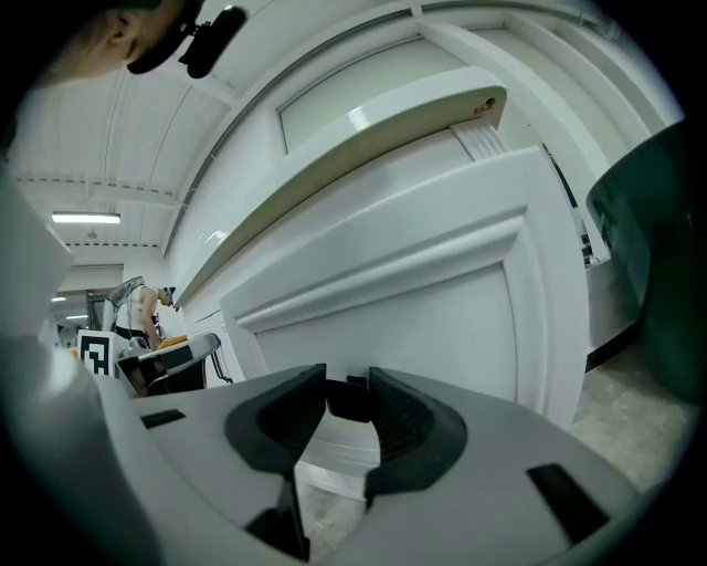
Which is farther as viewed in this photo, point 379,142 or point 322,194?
point 322,194

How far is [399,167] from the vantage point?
16.0cm

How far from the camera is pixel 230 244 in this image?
0.264 meters

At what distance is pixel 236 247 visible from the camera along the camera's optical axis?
11.00 inches

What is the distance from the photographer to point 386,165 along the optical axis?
166 millimetres

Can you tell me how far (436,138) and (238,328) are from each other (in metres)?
0.299

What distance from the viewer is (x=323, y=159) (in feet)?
0.521

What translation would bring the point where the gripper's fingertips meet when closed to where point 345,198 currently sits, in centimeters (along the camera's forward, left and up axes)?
(8.4, 0.0, 15.9)

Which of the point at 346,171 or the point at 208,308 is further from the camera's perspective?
the point at 208,308

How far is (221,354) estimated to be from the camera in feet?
1.131

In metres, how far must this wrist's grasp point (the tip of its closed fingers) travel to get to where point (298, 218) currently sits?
0.200

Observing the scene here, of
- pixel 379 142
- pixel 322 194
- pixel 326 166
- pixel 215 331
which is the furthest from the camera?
pixel 215 331

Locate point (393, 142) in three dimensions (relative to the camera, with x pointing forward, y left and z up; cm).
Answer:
(15.1, -4.8, 16.2)

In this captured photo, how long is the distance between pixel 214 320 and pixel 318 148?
452 millimetres

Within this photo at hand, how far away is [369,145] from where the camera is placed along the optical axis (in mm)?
152

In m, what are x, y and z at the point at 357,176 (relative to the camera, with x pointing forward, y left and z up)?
(0.182, -0.007, 0.133)

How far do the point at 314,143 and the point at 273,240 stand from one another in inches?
6.02

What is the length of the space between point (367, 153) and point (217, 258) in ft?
1.109

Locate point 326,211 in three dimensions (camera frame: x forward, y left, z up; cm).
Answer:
(20.2, 3.2, 9.4)

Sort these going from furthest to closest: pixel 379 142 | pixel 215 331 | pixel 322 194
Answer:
pixel 215 331
pixel 322 194
pixel 379 142

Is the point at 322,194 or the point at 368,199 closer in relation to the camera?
the point at 368,199

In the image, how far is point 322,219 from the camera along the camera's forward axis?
20.6 centimetres

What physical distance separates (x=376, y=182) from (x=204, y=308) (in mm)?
537

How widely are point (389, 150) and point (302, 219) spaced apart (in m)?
0.144

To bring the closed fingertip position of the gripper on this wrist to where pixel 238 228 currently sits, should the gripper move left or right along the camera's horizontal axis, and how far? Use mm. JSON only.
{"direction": "left", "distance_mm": 174}

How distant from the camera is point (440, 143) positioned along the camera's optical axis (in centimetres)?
13.8

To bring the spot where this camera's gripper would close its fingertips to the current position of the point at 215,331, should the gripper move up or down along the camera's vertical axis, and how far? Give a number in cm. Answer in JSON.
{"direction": "down", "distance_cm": 6.8}
